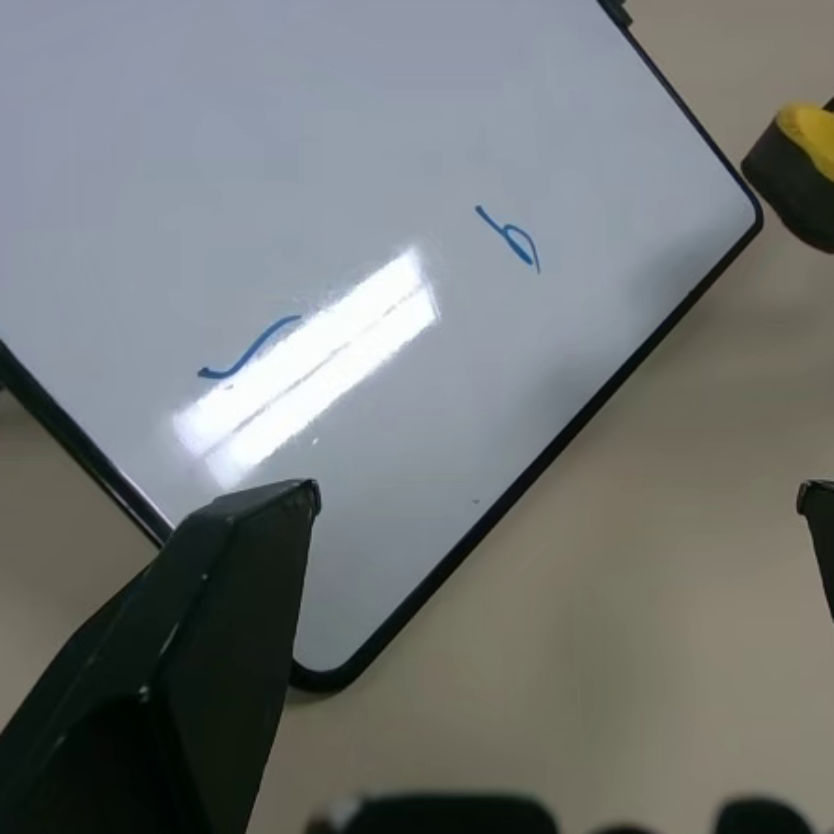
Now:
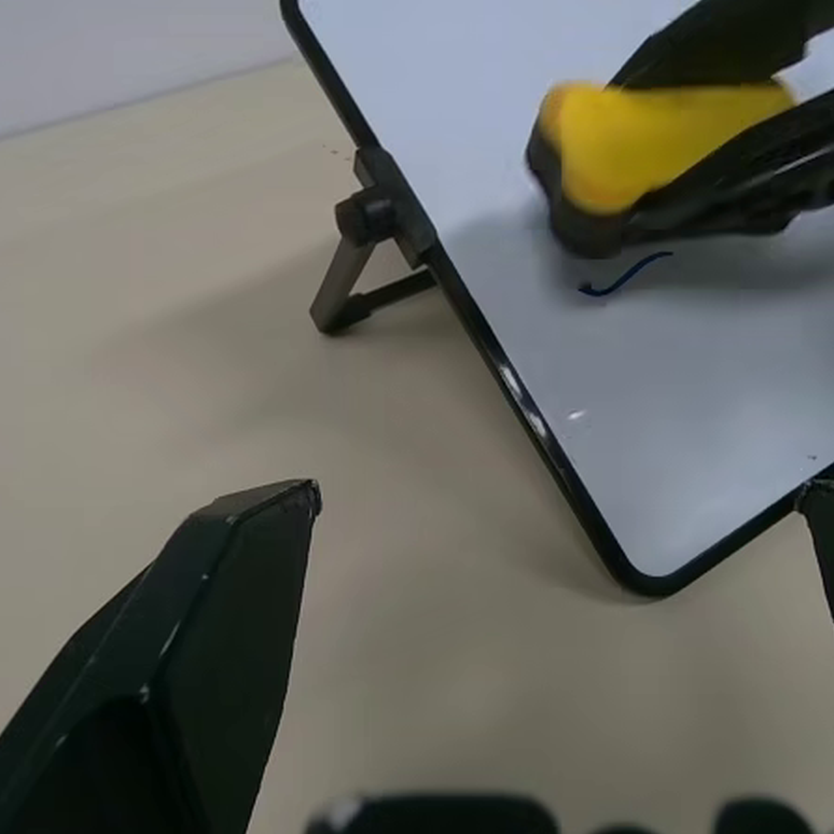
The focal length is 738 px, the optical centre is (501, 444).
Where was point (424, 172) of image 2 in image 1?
out of view
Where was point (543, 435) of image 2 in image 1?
hidden
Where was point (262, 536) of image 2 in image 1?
on the gripper
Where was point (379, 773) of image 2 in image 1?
out of view
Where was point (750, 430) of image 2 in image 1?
[406, 491]
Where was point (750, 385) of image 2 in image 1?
[400, 444]
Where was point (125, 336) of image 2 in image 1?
out of view
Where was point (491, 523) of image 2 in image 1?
hidden
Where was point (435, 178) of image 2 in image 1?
out of view
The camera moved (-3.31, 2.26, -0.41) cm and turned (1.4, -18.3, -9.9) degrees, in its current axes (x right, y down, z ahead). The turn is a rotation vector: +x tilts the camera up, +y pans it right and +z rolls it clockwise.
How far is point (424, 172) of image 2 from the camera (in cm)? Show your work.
Match in image 1: out of view, so can't triangulate
Depth by eye ≈ 19.9 cm
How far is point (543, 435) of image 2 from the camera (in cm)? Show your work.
Match in image 1: hidden, so can't triangulate
Depth by eye ≈ 19.0 cm
